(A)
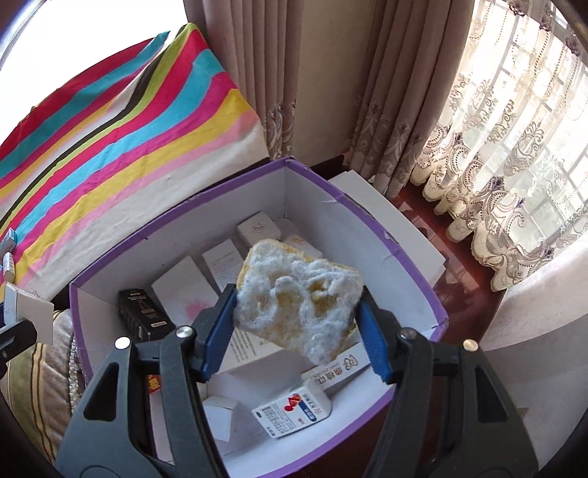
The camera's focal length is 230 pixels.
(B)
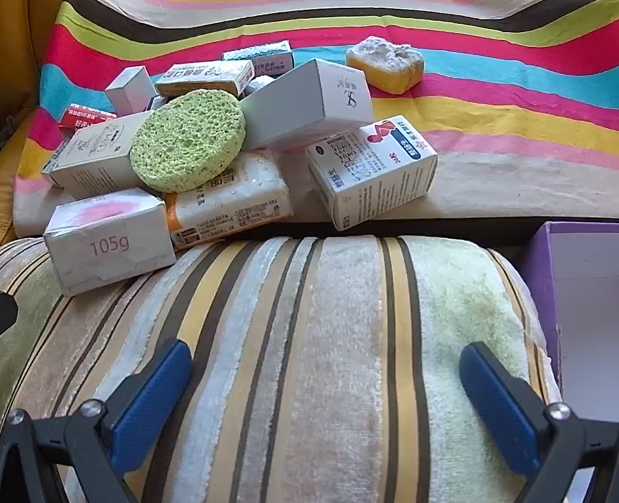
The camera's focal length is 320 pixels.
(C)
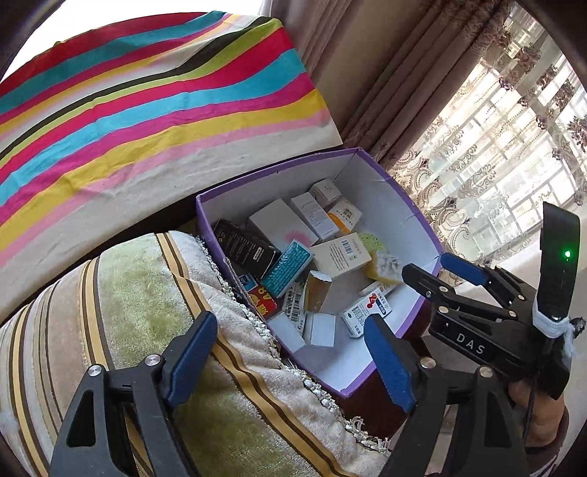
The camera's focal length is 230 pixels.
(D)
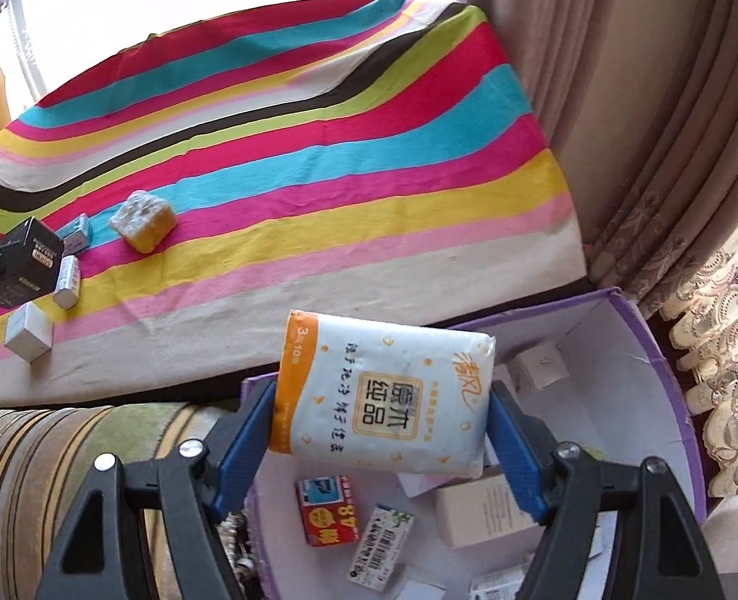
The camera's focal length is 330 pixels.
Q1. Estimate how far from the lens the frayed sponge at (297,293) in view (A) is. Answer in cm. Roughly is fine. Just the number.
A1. 10

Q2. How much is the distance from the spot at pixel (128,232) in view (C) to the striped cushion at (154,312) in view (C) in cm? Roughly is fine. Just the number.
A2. 12

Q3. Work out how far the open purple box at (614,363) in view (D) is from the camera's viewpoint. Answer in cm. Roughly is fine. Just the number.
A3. 24

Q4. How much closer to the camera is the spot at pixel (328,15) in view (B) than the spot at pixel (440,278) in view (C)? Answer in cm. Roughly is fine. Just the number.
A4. 67

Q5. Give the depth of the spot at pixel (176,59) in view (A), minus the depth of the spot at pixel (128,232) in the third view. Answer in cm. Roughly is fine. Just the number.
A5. 11

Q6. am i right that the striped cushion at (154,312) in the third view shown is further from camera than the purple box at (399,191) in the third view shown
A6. No.

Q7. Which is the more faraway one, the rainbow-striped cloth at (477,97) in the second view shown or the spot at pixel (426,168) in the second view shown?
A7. rainbow-striped cloth at (477,97) in the second view shown

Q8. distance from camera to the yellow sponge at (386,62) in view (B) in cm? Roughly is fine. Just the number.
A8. 23

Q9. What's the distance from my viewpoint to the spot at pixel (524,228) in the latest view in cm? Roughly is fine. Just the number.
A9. 26

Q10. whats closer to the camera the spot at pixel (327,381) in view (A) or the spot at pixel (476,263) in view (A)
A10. spot at pixel (327,381) in view (A)

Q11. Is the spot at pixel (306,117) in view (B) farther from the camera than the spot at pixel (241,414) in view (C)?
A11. Yes.

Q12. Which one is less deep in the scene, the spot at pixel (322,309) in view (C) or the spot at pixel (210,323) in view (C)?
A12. spot at pixel (210,323) in view (C)

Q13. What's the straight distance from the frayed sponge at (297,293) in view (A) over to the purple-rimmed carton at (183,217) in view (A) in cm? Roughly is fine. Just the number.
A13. 16

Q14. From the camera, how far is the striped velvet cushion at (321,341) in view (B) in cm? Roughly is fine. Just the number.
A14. 10

